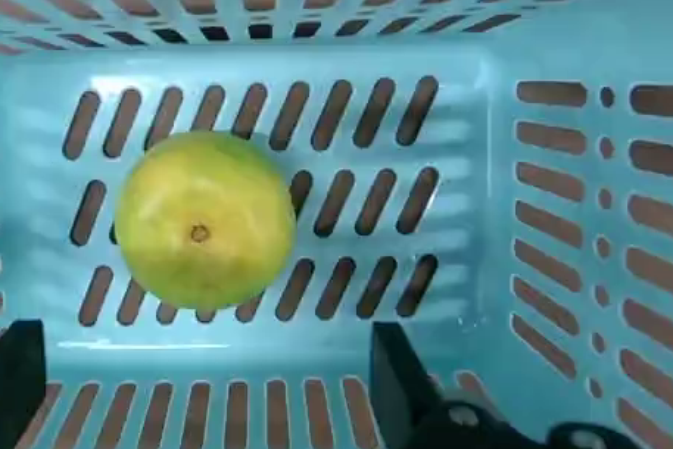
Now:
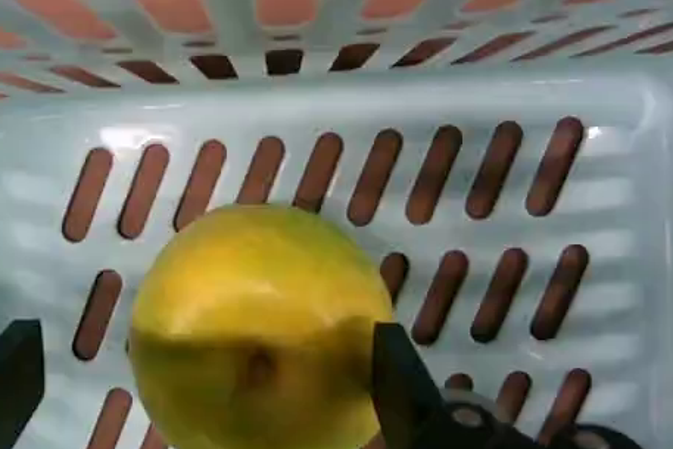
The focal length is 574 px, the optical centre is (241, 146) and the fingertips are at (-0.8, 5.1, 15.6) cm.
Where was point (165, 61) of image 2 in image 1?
[137, 32]
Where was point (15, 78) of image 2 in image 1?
[34, 40]
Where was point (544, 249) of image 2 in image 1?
[407, 170]
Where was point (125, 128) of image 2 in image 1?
[110, 77]
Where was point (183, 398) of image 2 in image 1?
[150, 259]
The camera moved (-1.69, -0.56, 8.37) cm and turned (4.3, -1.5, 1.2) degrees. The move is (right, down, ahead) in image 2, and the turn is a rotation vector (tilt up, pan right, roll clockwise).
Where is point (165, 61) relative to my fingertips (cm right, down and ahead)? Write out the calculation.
In image 1: (137, 32)
Lens distortion: small, but the parallax is too slight for a reliable depth
Depth ≈ 15.0 cm
Right of the camera = (x - centre x) · depth / focal length = (165 - 241) · 15.0 / 574 = -2.0 cm
Down from the camera = (y - centre y) · depth / focal length = (61 - 146) · 15.0 / 574 = -2.2 cm
Offset = (right, down, depth) - fingertips = (-2.0, -2.2, 15.0) - (-0.8, 5.1, 15.6) = (-1.2, -7.3, -0.6) cm
Between the fingers? no
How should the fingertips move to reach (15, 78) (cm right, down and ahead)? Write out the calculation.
In image 1: (34, 40)
Lens distortion: small
Without the rotation = (34, 40) rotated by (-4.3, 1.5, -1.2) degrees = (51, 89)
Parallax in x = 51 - 15 = 36 px
Pixels from centre = 51 - 241 = -190 px
Depth = (focal length · move right - pixels from centre · move ahead) / parallax = (574 · (-1.69) - (-190) · 8.37) / 36 = (-970.06 - (-1590.3)) / 36 = 620.24 / 36 = 17.2 cm
Right of the camera = (x - centre x) · depth / focal length = (15 - 241) · 17.2 / 574 = -6.8 cm
Down from the camera = (y - centre y) · depth / focal length = (78 - 146) · 17.2 / 574 = -2.0 cm
Offset = (right, down, depth) - fingertips = (-6.8, -2.0, 17.2) - (-0.8, 5.1, 15.6) = (-6.0, -7.1, 1.6) cm
Between the fingers? no
